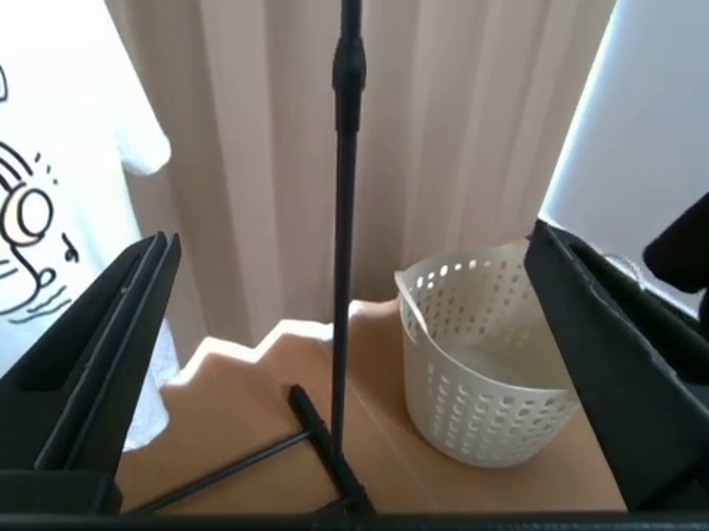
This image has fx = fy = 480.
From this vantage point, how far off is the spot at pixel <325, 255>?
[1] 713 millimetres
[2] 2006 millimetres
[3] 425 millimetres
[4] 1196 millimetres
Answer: [4]
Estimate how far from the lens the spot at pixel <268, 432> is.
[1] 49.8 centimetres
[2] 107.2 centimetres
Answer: [2]
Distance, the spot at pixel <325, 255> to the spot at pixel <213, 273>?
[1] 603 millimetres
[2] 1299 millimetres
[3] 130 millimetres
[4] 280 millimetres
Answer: [4]
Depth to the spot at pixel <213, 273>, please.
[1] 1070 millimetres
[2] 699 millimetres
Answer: [1]
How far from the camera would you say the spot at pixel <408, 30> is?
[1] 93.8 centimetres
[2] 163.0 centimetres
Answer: [1]
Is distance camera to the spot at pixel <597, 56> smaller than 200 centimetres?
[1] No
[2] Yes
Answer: [2]
